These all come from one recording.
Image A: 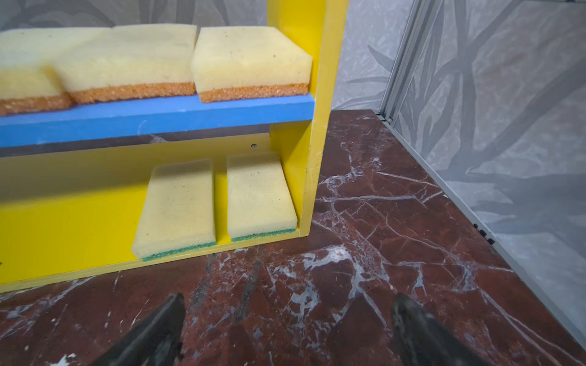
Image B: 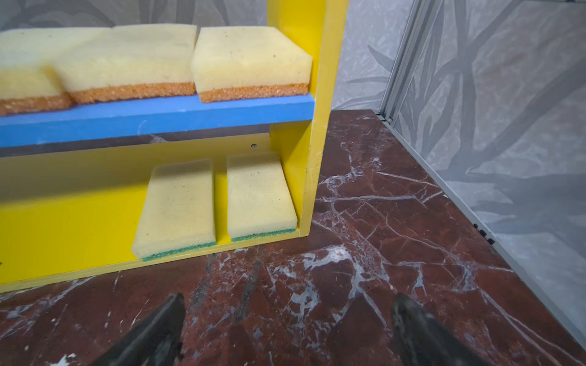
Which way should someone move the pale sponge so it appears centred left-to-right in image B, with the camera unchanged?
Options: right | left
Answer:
right
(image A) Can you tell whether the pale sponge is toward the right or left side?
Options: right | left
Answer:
left
